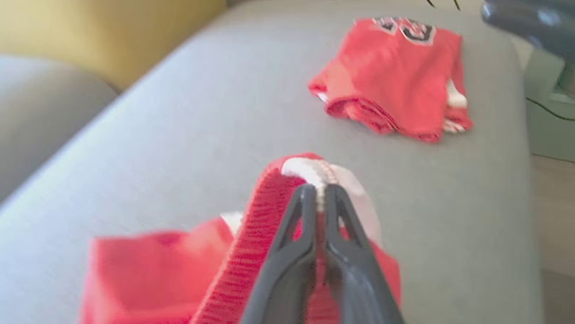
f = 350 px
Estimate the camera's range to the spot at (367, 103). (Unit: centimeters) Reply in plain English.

I'd say 37.0 cm.

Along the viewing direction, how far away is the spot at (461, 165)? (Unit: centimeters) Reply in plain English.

34.9 cm.

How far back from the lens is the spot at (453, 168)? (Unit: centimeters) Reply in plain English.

About 34.5 cm.

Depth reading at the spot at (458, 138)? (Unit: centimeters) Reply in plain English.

Roughly 37.5 cm from the viewpoint.

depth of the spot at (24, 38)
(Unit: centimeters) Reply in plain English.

Around 72.5 cm.

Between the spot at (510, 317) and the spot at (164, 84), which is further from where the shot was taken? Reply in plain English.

The spot at (164, 84), it's more distant.

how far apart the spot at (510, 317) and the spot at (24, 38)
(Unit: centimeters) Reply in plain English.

Straight line: 91.4 cm.

